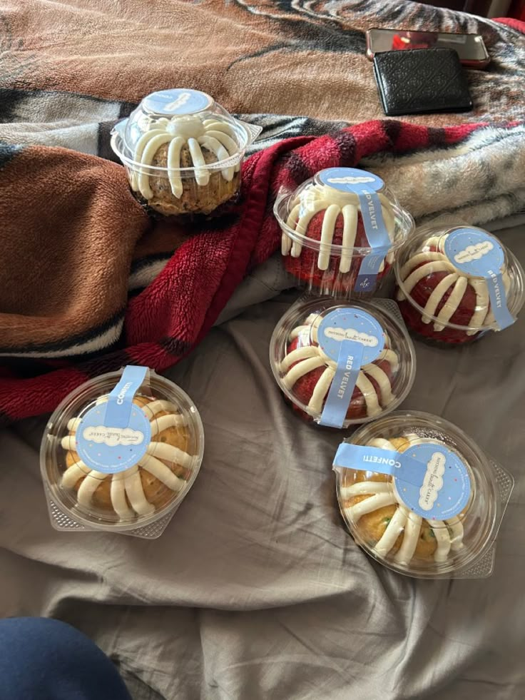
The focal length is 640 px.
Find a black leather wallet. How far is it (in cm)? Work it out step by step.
Position in the image: (421, 81)
Edges: (374, 75), (468, 87)
Apparent size = sqrt((468 - 374)**2 + (87 - 75)**2) = 95 px
Real size ~ 9.8 cm
Distance = focal length * real size / apparent size = 640 * 9.8 / 95 = 66.0 cm
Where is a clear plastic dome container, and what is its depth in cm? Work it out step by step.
Position in the image: (422, 496)
Edges: (349, 438), (493, 555)
Apparent size = sqrt((493 - 349)**2 + (555 - 438)**2) = 186 px
Real size ~ 12.4 cm
Distance = focal length * real size / apparent size = 640 * 12.4 / 186 = 42.7 cm
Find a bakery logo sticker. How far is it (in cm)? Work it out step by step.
Position in the image: (416, 475)
Edges: (337, 448), (470, 494)
Apparent size = sqrt((470 - 337)**2 + (494 - 448)**2) = 141 px
Real size ~ 9.4 cm
Distance = focal length * real size / apparent size = 640 * 9.4 / 141 = 42.7 cm
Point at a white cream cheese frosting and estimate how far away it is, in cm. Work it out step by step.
Position in the image: (131, 474)
Edges: (77, 496), (185, 423)
Apparent size = sqrt((185 - 77)**2 + (496 - 423)**2) = 130 px
Real size ~ 8.7 cm
Distance = focal length * real size / apparent size = 640 * 8.7 / 130 = 42.8 cm
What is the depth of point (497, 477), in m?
0.460
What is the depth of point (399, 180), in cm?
55.8
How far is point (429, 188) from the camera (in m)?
0.555
